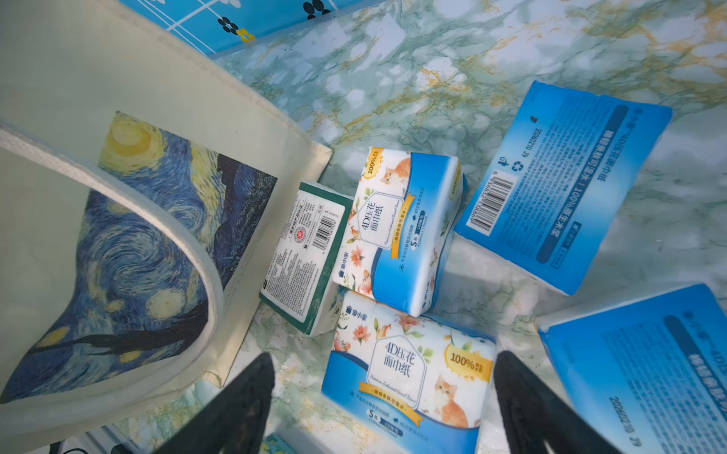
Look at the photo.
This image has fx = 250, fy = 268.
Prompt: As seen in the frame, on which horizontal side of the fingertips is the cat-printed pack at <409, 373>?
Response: Right

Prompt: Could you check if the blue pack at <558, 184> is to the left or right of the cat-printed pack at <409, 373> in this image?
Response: Right

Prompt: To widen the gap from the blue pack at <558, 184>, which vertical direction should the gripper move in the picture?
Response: Down

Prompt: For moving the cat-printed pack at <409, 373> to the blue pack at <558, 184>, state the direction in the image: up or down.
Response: Up

